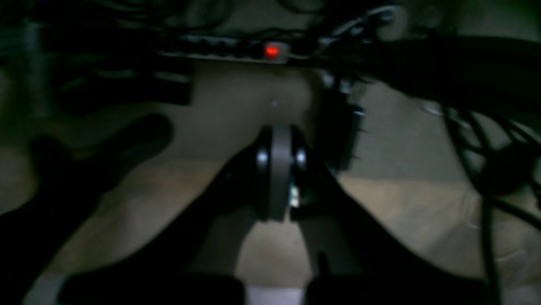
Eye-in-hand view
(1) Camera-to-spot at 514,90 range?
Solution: 162 mm.
